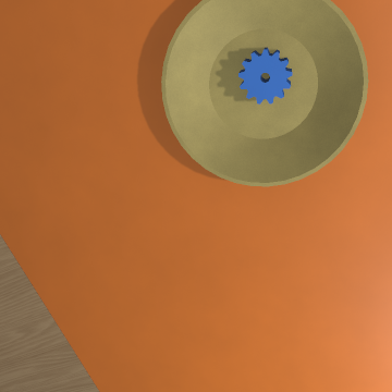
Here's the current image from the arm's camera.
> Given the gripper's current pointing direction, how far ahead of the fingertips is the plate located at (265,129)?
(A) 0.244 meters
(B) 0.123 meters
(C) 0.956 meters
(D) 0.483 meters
A
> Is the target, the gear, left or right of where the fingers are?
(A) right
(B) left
A
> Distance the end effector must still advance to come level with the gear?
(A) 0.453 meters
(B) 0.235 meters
B
